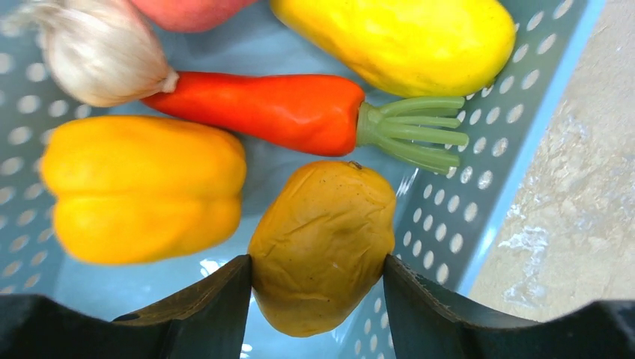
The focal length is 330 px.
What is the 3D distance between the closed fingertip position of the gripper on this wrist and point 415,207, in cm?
7.7

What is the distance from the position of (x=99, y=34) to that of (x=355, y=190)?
0.113 meters

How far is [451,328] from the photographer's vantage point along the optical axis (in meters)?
0.073

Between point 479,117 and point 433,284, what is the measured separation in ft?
0.308

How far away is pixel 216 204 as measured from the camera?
151mm

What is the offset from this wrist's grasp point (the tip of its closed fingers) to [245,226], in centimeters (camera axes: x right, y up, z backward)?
(-4.7, 0.9, -6.2)

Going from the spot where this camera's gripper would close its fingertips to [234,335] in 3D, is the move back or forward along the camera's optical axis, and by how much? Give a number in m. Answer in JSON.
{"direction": "back", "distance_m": 0.036}

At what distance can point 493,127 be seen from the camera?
0.470 ft

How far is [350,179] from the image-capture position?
0.128m

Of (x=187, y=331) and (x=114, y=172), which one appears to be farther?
(x=114, y=172)

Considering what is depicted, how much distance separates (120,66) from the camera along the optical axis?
12.7cm

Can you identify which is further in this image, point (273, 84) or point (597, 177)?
point (597, 177)

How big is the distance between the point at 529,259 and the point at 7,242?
0.307 m

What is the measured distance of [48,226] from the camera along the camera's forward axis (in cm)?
18.5

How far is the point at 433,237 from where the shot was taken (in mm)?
159

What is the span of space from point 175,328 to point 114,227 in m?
0.094

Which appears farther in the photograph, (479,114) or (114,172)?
(479,114)

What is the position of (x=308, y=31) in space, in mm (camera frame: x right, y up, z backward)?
(-7, 76, -161)

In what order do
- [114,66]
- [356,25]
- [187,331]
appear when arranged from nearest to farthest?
[187,331], [114,66], [356,25]

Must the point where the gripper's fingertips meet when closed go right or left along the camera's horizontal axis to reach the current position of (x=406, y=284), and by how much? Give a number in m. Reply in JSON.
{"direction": "right", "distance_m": 0.031}

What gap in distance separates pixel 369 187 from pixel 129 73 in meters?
0.107

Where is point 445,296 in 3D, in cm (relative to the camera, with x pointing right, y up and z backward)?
(3.5, -3.2, -9.2)

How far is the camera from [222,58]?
0.193m

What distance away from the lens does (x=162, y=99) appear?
16.5cm

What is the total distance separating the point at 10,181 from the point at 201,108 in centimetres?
9.5

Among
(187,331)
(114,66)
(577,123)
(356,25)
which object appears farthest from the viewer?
(577,123)

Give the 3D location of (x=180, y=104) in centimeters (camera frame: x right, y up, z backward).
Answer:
(-7.3, 4.0, -16.5)
